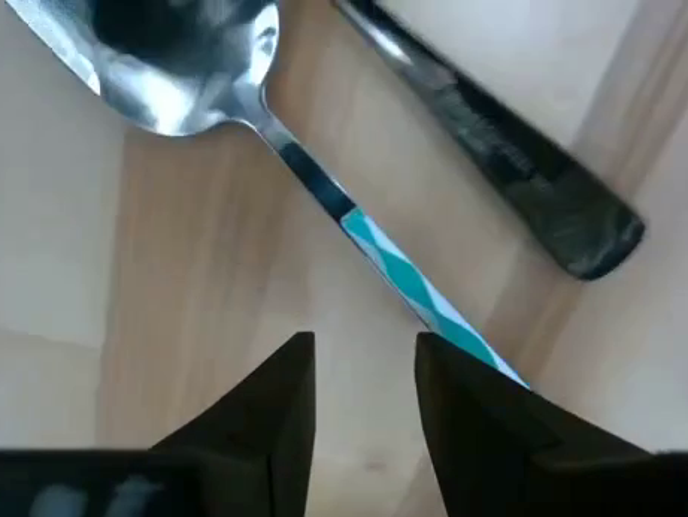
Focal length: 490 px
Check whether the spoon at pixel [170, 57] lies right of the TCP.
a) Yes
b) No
b
